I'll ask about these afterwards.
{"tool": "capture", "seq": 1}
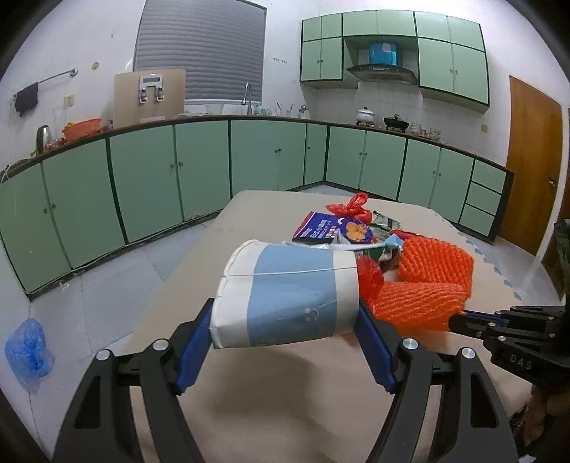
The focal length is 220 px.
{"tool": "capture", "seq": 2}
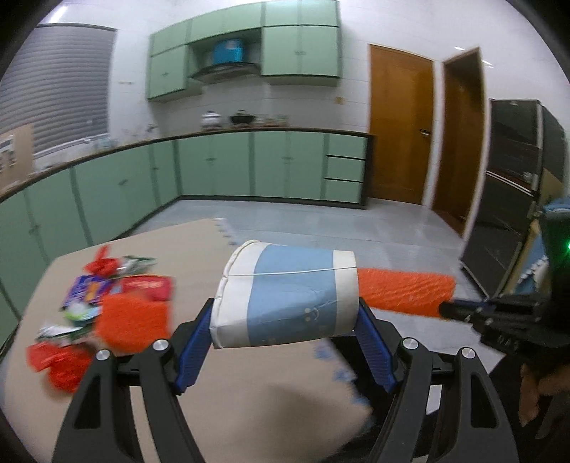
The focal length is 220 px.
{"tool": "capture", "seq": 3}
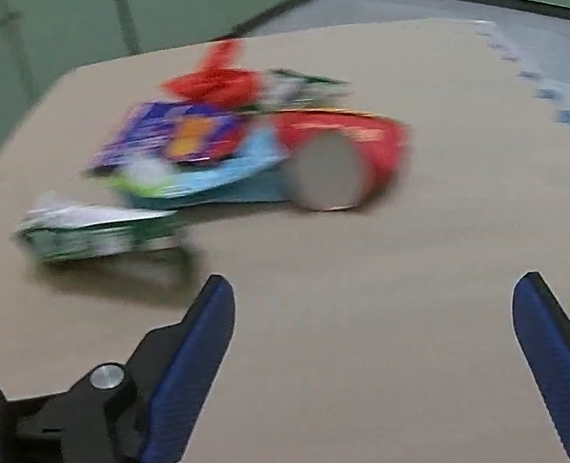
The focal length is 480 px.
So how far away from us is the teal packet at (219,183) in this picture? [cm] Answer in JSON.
{"estimate_cm": 30}
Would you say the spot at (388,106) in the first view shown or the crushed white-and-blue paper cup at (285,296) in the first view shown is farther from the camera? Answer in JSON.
{"estimate": "spot at (388,106) in the first view shown"}
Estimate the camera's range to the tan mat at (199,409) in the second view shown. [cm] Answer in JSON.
{"estimate_cm": 16}
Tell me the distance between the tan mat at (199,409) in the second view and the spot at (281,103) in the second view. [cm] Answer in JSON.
{"estimate_cm": 265}
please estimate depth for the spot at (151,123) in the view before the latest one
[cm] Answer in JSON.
{"estimate_cm": 208}
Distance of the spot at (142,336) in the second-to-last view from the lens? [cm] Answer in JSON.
{"estimate_cm": 19}
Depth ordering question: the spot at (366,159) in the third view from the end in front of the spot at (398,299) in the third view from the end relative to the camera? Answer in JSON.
{"estimate": false}
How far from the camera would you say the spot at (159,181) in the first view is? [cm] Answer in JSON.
{"estimate_cm": 115}
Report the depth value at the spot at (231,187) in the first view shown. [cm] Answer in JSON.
{"estimate_cm": 159}
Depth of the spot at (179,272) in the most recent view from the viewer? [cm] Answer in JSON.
{"estimate_cm": 27}
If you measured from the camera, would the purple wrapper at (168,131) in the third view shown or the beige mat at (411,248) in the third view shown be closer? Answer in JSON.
{"estimate": "beige mat"}
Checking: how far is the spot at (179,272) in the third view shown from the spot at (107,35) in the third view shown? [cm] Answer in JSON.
{"estimate_cm": 149}
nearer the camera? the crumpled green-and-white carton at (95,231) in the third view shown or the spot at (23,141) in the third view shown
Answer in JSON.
{"estimate": "crumpled green-and-white carton at (95,231) in the third view shown"}
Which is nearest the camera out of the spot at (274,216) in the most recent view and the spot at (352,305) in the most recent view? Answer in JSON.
{"estimate": "spot at (352,305) in the most recent view"}
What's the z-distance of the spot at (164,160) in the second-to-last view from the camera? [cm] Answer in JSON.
{"estimate_cm": 193}
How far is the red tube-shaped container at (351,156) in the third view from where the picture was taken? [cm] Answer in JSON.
{"estimate_cm": 27}
